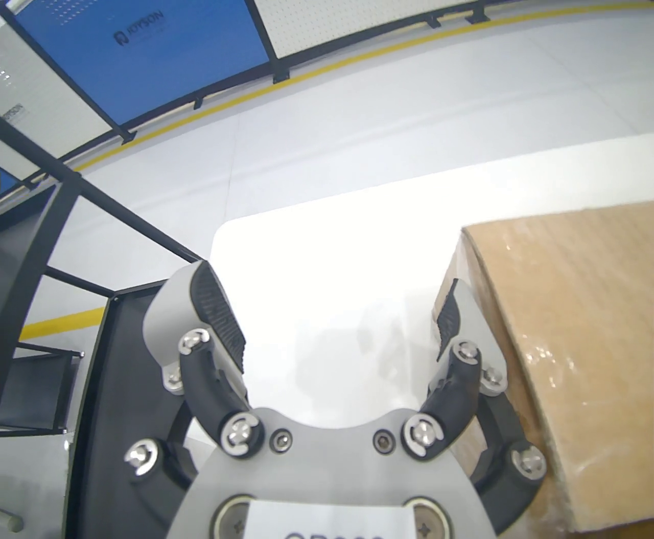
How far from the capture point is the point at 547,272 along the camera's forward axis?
106 mm

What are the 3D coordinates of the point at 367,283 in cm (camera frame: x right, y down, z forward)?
(4.2, 1.7, 29.8)

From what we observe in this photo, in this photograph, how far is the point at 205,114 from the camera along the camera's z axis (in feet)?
6.125

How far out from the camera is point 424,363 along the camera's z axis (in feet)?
0.812

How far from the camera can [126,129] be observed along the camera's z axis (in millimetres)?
2043

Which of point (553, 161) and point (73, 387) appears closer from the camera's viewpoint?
point (553, 161)

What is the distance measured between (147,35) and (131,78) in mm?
363

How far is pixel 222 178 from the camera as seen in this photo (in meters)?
1.477

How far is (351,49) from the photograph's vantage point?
1.733m

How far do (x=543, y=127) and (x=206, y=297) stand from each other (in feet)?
5.228

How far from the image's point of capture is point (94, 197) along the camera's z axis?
1.230 ft

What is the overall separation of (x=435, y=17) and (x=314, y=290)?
7.474 feet

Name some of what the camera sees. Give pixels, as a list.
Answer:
- box wall (567, 332)

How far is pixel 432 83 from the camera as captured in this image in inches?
54.45

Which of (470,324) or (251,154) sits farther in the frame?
(251,154)

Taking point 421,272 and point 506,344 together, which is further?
point 421,272

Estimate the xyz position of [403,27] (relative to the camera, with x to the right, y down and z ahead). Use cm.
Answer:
(49.3, -170.3, 160.4)

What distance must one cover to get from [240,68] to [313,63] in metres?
0.557
